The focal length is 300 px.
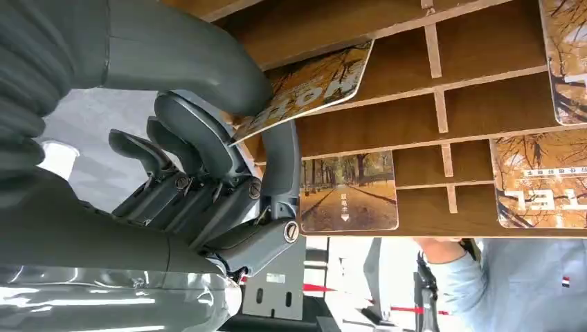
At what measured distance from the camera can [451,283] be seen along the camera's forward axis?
59.7cm

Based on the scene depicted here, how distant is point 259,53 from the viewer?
13.6 centimetres

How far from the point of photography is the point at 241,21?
0.496 ft

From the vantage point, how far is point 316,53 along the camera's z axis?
0.399 ft

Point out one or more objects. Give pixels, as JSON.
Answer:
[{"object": "box", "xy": [415, 117]}]
